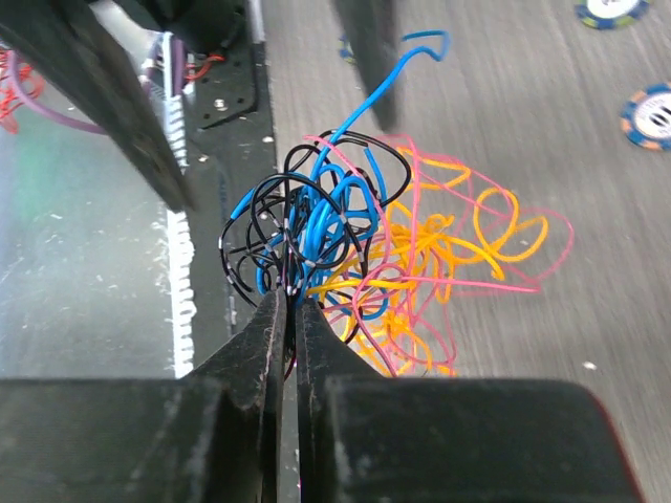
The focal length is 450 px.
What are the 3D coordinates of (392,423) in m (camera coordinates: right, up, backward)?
(0.004, -0.012, -0.033)

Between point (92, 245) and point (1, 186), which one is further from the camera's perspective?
point (1, 186)

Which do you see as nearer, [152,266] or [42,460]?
[42,460]

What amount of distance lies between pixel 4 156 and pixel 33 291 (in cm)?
22.4

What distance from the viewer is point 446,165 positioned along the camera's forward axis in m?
0.322

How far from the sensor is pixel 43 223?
1.727ft

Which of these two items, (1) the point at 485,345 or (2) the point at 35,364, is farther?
(2) the point at 35,364

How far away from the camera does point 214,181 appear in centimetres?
41.6

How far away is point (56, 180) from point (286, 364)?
0.543 m

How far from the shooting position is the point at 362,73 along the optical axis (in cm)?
16.2

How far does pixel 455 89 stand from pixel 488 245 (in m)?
0.118

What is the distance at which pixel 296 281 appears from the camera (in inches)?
5.32

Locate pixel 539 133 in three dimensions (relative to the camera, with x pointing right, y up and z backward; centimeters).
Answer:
(13.2, 7.7, -30.6)

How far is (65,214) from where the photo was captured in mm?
510

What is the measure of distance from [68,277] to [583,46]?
52.1 centimetres

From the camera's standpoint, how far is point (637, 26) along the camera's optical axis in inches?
11.51

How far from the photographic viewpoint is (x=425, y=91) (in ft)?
1.135

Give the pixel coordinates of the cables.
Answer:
(346,241)
